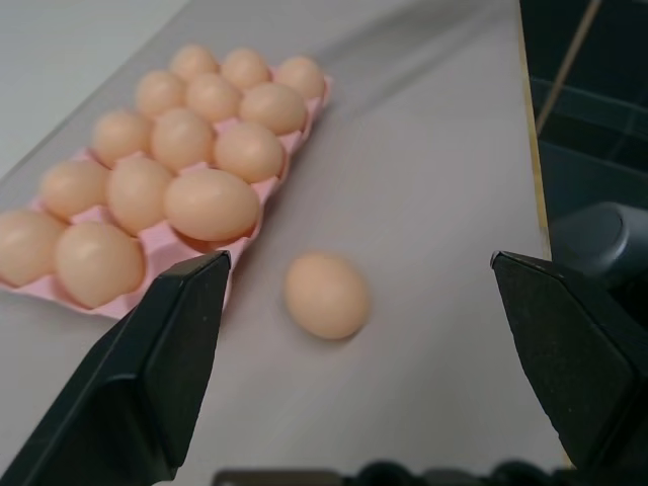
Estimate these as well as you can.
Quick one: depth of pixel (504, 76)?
340 millimeters
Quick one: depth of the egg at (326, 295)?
182 millimeters
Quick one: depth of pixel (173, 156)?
236 millimeters
